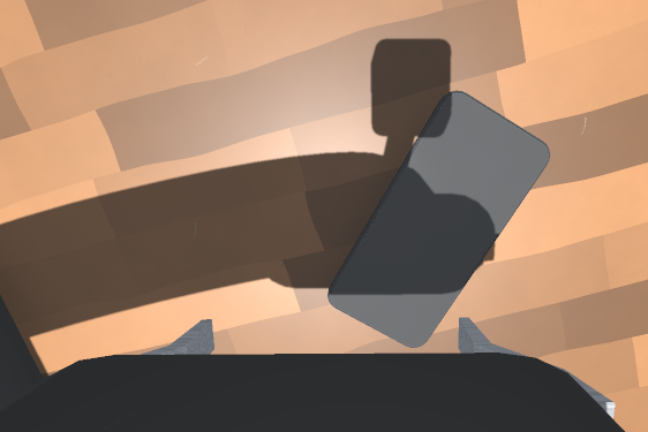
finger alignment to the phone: right: 5.3 cm, then up: 3.6 cm
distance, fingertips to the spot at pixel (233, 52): 15.8 cm
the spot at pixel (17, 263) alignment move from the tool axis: left: 20.6 cm, then up: 0.6 cm
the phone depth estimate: 19.3 cm
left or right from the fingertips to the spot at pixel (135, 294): left
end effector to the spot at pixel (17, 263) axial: 7.5 cm
